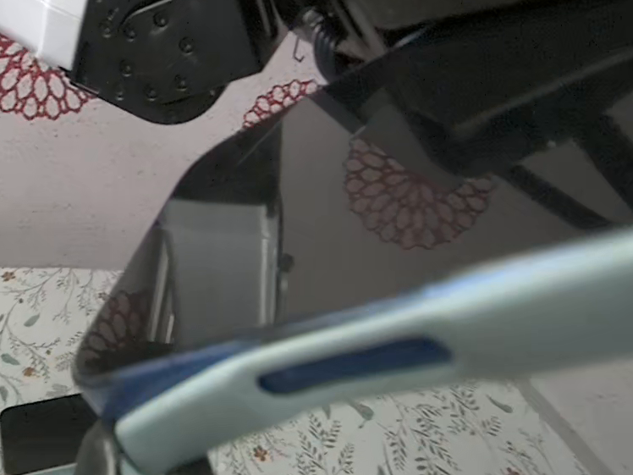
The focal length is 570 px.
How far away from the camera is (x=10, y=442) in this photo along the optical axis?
0.482m

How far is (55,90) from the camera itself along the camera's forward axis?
647 millimetres

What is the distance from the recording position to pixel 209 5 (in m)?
0.198

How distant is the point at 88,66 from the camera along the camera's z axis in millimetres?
212

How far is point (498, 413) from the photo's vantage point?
0.737 m

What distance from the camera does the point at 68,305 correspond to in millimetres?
648

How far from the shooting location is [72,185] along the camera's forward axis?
721 mm

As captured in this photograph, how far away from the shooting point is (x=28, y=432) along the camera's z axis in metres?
0.496
